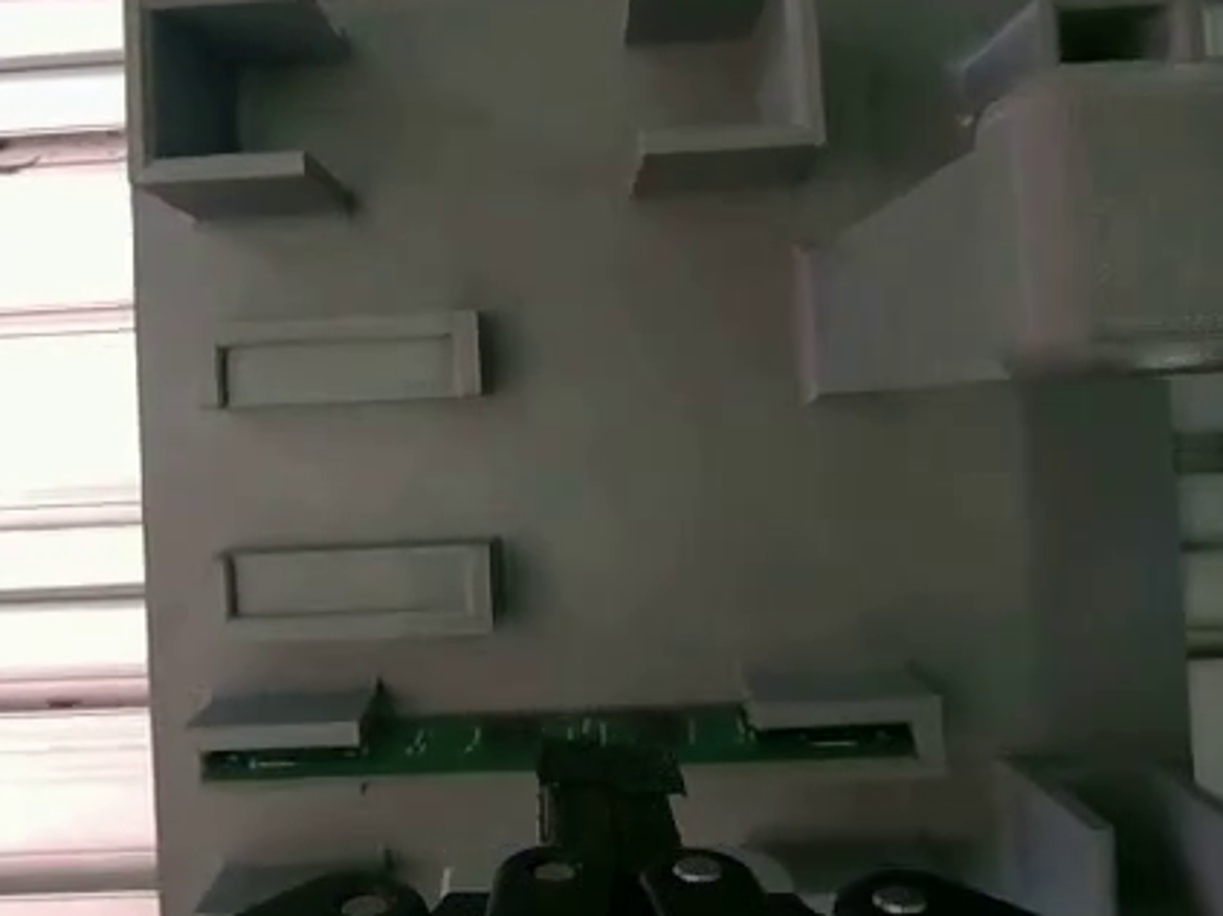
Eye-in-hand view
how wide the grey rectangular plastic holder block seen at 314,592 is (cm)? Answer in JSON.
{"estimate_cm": 1.8}
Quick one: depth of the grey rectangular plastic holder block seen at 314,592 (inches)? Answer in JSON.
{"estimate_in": 9.2}
